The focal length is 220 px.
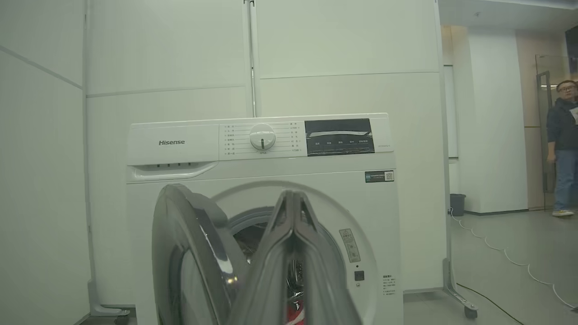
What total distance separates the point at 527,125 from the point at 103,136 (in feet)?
12.66

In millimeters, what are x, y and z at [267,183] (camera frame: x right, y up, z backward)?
(-39, -47, -431)

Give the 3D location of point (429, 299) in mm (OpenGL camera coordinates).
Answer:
(678, -671, -1035)

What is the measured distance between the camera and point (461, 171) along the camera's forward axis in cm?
260.4

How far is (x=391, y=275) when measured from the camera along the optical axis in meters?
0.44

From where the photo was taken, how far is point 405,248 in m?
1.00

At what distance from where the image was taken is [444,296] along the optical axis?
104.9 centimetres

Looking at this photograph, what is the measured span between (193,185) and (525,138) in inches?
139.42

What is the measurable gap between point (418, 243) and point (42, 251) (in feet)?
4.90

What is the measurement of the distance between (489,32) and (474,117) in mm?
998

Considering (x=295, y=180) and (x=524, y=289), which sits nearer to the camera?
(x=295, y=180)

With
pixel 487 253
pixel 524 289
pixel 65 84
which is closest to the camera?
pixel 65 84

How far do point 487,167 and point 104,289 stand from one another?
3429mm

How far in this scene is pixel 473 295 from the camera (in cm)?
104.3

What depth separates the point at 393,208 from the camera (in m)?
0.44

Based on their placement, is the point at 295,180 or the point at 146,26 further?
the point at 146,26

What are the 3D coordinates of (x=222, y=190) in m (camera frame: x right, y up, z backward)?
(-0.123, -0.058, -0.420)

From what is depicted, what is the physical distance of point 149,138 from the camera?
0.43 m

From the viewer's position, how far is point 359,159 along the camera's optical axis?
1.442ft

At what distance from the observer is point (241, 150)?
42.7cm

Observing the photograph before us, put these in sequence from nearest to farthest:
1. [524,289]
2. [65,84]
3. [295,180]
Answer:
[295,180]
[65,84]
[524,289]

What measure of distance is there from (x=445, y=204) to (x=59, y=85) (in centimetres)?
170.4
